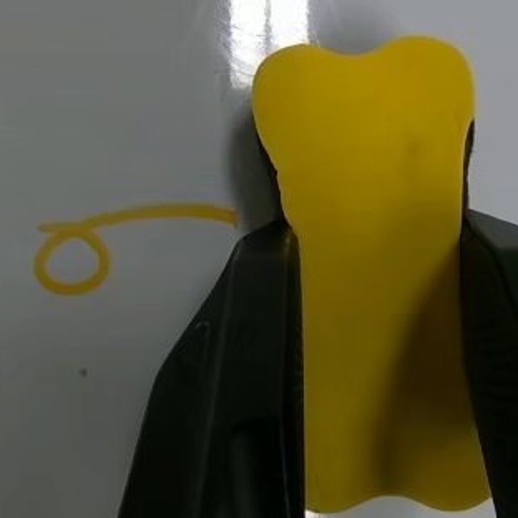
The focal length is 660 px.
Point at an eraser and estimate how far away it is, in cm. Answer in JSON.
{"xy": [372, 264], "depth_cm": 9.1}
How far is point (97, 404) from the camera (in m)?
0.107
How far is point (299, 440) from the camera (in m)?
0.069
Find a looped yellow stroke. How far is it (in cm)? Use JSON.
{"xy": [97, 248], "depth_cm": 10.9}
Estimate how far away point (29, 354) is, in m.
0.106
